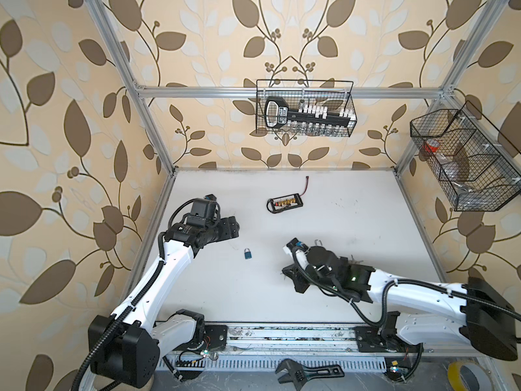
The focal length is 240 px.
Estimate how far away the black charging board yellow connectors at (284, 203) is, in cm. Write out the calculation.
True span ≈ 16.5 cm
Opposite edges: (266, 207), (302, 199)
Span in pixels = √((302 - 266)² + (207 - 199)²) = 37 px
Depth = focal length · true span / span in pixels = 240 · 16.5 / 37 = 107.0 cm
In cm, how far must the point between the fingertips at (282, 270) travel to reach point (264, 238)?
12.8
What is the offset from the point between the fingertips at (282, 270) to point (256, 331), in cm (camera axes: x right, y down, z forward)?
-8.3, 19.5, -0.1
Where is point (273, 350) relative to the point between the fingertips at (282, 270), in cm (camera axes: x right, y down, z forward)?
-3.0, 23.0, -4.4
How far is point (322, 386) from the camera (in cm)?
68.1
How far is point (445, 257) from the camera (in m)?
0.956
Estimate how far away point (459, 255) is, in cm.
86.9
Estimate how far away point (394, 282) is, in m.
0.523
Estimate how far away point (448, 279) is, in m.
0.920
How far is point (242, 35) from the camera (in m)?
0.801
